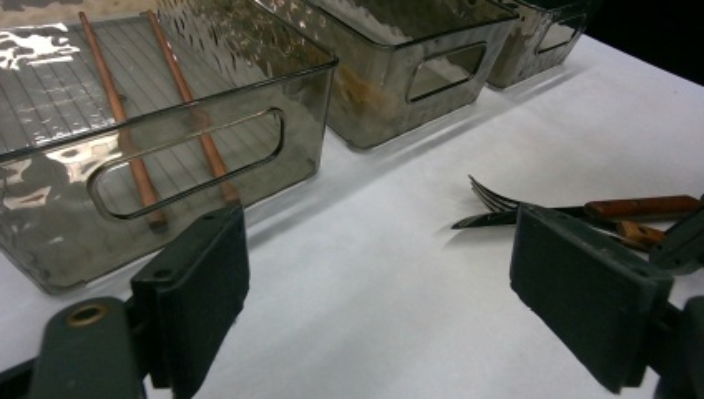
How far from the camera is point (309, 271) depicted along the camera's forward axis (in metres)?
0.18

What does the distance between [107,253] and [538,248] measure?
16.5 centimetres

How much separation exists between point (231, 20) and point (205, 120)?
13.2cm

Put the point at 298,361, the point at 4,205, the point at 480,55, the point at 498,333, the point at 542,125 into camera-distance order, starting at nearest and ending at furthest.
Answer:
1. the point at 4,205
2. the point at 298,361
3. the point at 498,333
4. the point at 480,55
5. the point at 542,125

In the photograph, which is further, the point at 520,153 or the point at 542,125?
the point at 542,125

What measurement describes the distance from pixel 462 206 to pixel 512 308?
7.0 centimetres

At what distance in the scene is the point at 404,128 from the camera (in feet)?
0.88

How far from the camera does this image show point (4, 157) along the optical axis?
0.349 feet

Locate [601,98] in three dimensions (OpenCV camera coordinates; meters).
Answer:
(0.263, -0.106, 0.375)

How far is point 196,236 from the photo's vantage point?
0.08 metres

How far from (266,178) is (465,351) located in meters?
0.13

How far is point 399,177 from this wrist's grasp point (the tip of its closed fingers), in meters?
0.13

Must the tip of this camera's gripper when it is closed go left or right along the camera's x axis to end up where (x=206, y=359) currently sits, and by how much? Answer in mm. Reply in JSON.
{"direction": "left", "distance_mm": 39}

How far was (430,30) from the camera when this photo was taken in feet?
1.10

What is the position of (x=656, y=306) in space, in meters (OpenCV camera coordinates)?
(0.054, 0.019, 0.063)

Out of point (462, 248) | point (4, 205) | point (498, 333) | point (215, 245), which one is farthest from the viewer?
point (462, 248)

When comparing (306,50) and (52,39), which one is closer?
(306,50)

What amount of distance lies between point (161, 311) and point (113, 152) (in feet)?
0.30

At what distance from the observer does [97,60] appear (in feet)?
0.87

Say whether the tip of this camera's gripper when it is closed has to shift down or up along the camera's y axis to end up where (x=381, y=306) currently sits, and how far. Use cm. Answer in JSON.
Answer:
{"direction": "down", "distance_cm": 4.5}

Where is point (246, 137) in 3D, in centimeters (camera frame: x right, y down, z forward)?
(-5.4, -3.2, 18.3)

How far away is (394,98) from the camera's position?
232mm

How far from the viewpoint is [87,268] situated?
153 mm

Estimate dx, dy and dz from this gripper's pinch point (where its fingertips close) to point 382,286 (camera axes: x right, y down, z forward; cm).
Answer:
(0.6, 3.7, 7.0)

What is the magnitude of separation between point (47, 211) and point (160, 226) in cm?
4.4

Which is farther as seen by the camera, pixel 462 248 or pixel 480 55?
pixel 480 55

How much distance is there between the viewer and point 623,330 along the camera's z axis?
6.6cm
